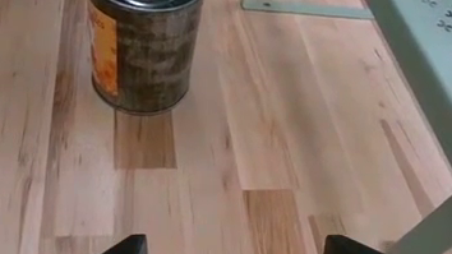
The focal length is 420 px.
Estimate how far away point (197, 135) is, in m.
0.309
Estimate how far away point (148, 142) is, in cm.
29.9
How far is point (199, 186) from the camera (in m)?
0.285
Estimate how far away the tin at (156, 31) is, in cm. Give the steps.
Real size ~ 7.0 cm
Edges: (90, 31), (197, 31)
Apparent size = 197 - 90 = 107 px
Depth = focal length * real size / apparent size = 420 * 7.0 / 107 = 27.5 cm
